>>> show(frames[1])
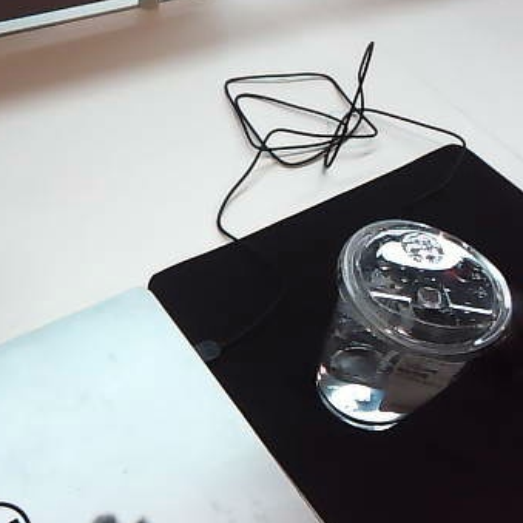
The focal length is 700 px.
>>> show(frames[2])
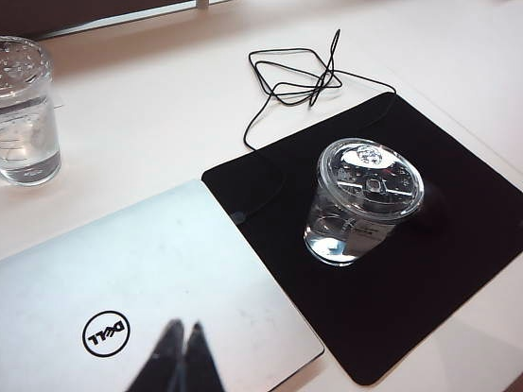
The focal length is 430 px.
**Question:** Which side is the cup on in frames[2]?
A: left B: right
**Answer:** A

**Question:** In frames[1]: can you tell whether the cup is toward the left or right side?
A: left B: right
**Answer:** B

